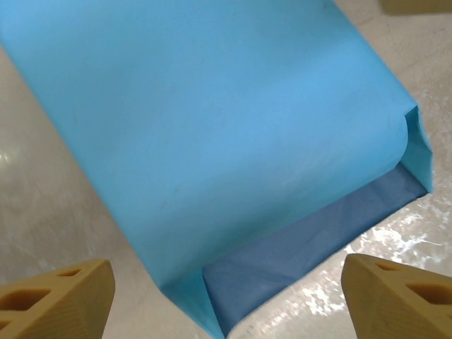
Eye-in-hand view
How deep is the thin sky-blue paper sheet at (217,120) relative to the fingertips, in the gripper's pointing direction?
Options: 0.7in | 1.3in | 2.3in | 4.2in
2.3in
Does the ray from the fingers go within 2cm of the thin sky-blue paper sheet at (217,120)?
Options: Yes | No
No
